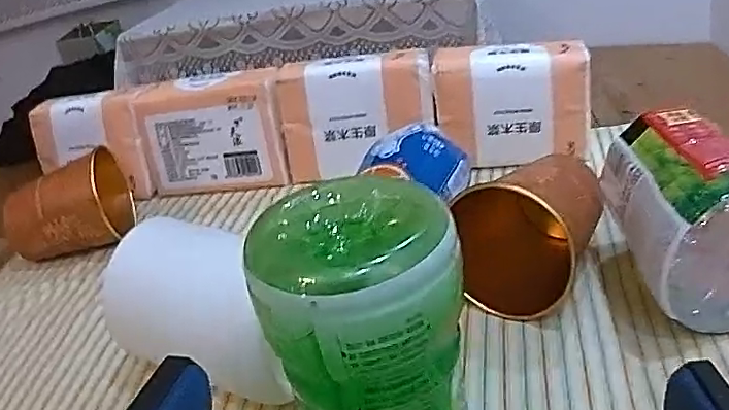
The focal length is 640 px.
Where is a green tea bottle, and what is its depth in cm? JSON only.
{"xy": [355, 264], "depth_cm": 17.1}
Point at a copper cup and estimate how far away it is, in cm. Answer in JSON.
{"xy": [79, 207], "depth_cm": 38.0}
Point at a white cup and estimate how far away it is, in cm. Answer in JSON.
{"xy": [171, 286], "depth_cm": 26.1}
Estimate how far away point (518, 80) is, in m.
0.436
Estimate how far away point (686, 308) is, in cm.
27.2
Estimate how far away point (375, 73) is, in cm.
44.4
